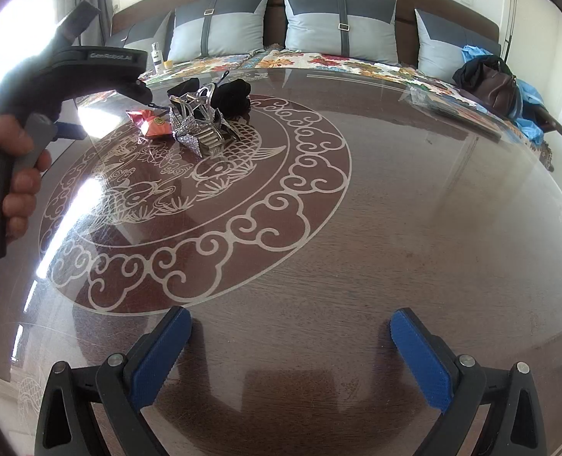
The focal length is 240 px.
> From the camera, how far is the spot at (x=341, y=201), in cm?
16.2 cm
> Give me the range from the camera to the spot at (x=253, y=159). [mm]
197 mm
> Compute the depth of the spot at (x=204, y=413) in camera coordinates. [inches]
3.2 in
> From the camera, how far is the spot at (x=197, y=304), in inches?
4.6 in
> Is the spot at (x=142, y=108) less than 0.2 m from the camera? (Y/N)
N
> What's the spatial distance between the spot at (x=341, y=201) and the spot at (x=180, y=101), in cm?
17.0 cm
